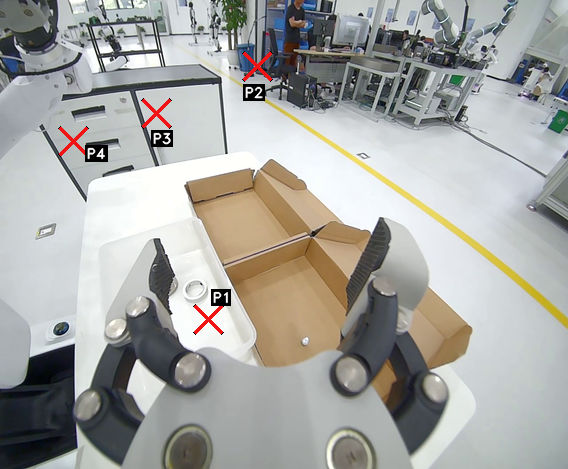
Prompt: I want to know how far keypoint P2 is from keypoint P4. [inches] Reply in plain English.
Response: That's roughly 222.1in.

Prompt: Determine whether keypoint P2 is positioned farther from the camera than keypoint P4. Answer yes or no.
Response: yes

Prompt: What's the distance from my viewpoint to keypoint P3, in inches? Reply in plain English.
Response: Depth: 37.3in.

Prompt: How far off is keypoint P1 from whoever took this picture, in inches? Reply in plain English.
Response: Estimated at 16.4in.

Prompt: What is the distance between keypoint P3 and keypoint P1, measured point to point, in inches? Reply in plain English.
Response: I'd say 37.7in.

